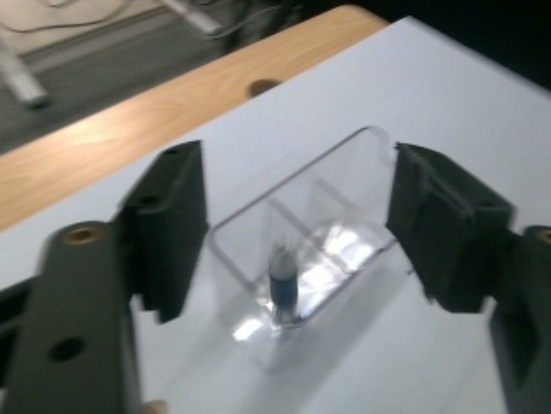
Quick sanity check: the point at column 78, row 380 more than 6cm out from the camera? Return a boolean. False
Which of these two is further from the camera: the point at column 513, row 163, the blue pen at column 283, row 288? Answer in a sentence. From the camera's viewpoint, the farther of the point at column 513, row 163 and the blue pen at column 283, row 288 is the point at column 513, row 163.
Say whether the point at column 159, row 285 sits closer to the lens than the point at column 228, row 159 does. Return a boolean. True
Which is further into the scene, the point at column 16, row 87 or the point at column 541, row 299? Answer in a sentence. When the point at column 16, row 87 and the point at column 541, row 299 are compared by camera distance, the farther is the point at column 16, row 87.
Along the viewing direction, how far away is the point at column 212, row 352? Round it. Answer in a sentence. By my estimate, the point at column 212, row 352 is 24cm from the camera.
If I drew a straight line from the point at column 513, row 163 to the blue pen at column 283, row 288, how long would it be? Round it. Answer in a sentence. The Euclidean distance from the point at column 513, row 163 to the blue pen at column 283, row 288 measures 30cm.
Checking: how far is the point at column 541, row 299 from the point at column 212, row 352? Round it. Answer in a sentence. In the real scene, the point at column 541, row 299 and the point at column 212, row 352 are separated by 21cm, point to point.
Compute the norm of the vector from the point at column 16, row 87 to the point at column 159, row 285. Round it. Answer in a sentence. Going straight from the point at column 16, row 87 to the point at column 159, row 285 covers 147cm.
